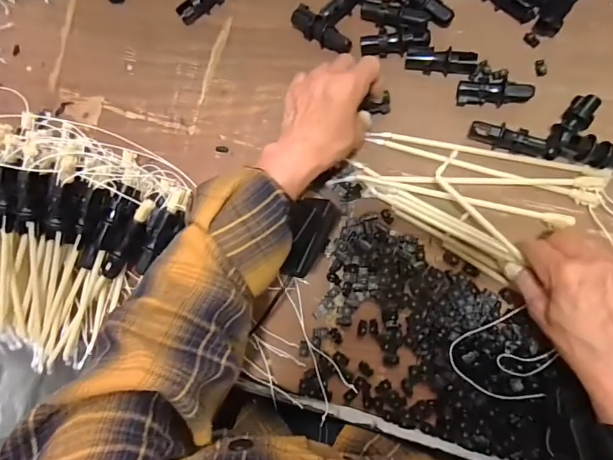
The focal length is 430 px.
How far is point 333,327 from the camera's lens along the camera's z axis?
426mm

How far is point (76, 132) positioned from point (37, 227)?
128 mm

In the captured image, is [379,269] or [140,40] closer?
[379,269]

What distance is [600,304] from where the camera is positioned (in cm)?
30.5

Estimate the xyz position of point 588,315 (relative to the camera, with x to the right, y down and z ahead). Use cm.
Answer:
(20.1, 6.1, 30.8)

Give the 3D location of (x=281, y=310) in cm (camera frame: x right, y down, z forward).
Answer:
(-2.6, 8.2, 43.6)

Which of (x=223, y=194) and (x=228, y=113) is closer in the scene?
(x=223, y=194)

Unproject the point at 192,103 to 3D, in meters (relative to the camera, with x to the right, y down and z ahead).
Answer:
(-0.124, -0.137, 0.468)

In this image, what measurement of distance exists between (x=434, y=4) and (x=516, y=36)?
87mm

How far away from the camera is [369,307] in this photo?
42.2 cm

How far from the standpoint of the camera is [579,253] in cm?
32.7

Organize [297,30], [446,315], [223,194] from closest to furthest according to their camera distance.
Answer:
1. [223,194]
2. [446,315]
3. [297,30]

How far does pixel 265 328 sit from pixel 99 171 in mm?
218

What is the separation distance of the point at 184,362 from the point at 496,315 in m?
0.28

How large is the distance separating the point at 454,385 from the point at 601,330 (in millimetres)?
142

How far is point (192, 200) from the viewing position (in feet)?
1.13

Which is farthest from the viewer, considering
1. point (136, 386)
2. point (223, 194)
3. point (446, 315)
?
point (446, 315)

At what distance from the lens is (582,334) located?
1.012ft

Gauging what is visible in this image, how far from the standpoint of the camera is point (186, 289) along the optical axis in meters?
0.30

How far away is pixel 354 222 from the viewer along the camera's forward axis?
43.1 centimetres

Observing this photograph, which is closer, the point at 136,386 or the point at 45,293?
the point at 136,386

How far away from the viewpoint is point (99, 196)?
0.40 meters

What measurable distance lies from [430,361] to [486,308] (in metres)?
0.07
